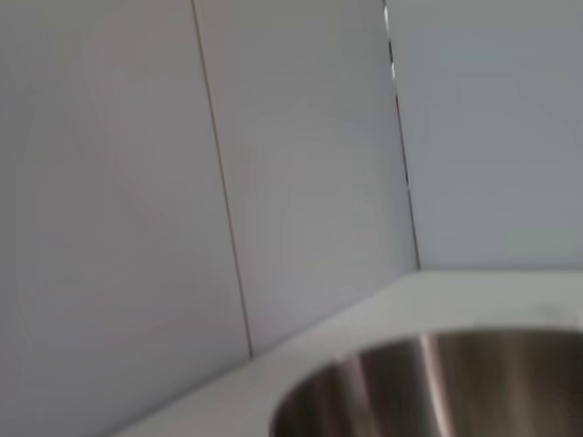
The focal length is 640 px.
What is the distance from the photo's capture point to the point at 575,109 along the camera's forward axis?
810 mm

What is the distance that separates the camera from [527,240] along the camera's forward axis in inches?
34.76

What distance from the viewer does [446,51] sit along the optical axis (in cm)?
90.5

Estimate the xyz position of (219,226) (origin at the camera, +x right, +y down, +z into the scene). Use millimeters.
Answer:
(-76, 8, 670)

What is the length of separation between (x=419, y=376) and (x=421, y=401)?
1.6 cm

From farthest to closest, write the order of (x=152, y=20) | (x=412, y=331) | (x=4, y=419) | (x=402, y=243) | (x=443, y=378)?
(x=402, y=243), (x=412, y=331), (x=152, y=20), (x=4, y=419), (x=443, y=378)

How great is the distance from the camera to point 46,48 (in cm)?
52.8

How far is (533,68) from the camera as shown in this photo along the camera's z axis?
833mm

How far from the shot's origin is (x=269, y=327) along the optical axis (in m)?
0.72

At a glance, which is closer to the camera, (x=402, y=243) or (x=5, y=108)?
(x=5, y=108)

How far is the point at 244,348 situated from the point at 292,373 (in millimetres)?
67

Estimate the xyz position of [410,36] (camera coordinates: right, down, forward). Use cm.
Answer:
(17.3, -26.7, 93.7)

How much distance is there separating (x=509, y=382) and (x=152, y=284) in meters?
0.33

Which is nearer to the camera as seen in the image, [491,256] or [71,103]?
[71,103]

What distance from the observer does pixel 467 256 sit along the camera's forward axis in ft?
3.10

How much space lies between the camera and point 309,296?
783 millimetres

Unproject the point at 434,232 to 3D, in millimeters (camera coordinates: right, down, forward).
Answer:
(218, 22, 975)

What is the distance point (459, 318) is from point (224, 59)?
0.40m

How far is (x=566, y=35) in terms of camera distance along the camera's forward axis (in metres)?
0.80

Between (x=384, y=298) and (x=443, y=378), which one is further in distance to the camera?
(x=384, y=298)

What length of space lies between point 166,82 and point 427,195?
0.49m

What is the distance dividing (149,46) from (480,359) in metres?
0.41

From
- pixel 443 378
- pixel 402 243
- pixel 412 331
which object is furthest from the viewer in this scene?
pixel 402 243
